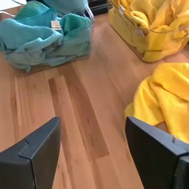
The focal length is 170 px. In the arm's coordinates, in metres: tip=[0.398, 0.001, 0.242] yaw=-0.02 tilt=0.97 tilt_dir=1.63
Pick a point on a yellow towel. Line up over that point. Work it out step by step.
Yellow towel: at (182, 100)
Going straight down, the gripper lands at: (101, 181)
Gap right in the image: about 0.183 m
Gap up in the image: about 0.151 m
Image right, in the arm's axes = (cos(yaw), sin(yaw)) = (cos(-0.02), sin(-0.02)) = (1.000, -0.020)
Image up, in the arm's axes = (-sin(yaw), cos(yaw)) = (0.020, 1.000)
Move = gap right * image right + gap up * image up = 0.183 * (1.000, -0.020) + 0.151 * (0.020, 1.000) = (0.186, 0.147) m
Goal = tip + move = (0.398, 0.001) + (0.186, 0.147) = (0.584, 0.148) m
Length of the move = sqrt(0.186^2 + 0.147^2) = 0.237 m
Already lined up (within 0.02 m)? 0.237 >= 0.02, so no
